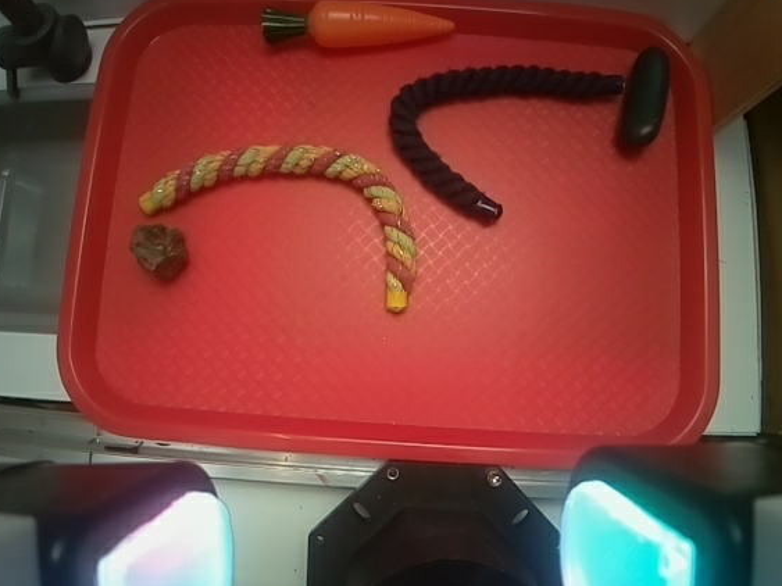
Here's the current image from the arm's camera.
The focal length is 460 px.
Query: how far away is the red tray from the camera in this shot
Give it in cm.
Result: 28.7
Query: narrower than 7 centimetres, the rock? Reply YES or NO.
Result: YES.
Query: Along the viewing direction, how far away is the rock, in cm?
Result: 27.1
